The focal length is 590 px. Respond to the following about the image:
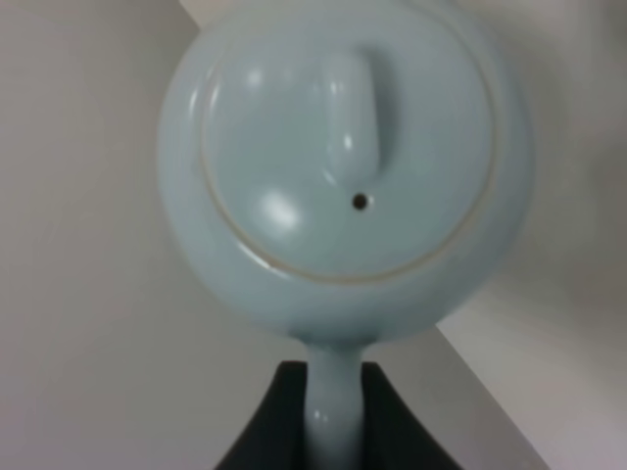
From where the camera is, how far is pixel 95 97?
0.355 metres

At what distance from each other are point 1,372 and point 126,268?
76 mm

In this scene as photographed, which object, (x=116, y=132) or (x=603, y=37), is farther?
(x=116, y=132)

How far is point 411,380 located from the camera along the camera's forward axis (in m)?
0.321

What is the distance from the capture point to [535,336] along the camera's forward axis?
0.241m

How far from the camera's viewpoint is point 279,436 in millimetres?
92

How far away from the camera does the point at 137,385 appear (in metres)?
0.297

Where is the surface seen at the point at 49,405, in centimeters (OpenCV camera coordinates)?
(-12.8, 7.9, 28.5)

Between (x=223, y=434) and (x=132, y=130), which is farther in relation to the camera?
(x=132, y=130)

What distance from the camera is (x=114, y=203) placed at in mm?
331

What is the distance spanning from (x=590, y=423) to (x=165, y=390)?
0.195m

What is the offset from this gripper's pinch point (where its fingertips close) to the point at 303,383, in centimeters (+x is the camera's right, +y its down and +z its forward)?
(-0.6, -0.4, -1.6)

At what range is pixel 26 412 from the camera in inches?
11.08

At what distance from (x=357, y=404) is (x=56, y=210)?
0.272 meters

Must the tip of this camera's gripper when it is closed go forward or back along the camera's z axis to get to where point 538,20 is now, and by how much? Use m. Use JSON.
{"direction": "forward", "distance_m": 0.042}

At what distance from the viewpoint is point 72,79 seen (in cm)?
35.7

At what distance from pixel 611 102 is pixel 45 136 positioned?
293 mm

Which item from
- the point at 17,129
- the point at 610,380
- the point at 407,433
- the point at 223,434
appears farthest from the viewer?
the point at 17,129

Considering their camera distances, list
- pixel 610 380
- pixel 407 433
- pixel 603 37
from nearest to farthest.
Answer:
1. pixel 407 433
2. pixel 603 37
3. pixel 610 380

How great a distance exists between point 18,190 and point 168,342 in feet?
0.381

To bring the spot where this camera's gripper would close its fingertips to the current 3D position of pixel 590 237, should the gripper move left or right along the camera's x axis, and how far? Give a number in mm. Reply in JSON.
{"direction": "right", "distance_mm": 83}

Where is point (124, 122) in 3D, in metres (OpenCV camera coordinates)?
(-0.114, -0.068, 0.352)

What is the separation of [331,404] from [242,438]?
1.5 cm

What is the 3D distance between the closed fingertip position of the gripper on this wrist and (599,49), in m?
0.111

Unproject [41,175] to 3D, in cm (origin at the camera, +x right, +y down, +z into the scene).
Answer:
(-15.2, -3.5, 32.8)

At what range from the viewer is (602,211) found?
0.599 ft
